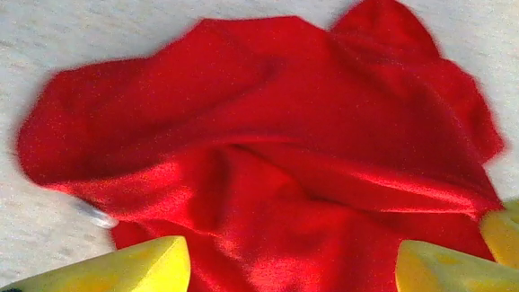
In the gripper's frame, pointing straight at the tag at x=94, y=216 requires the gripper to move down.
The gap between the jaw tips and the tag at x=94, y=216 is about 17.1cm.
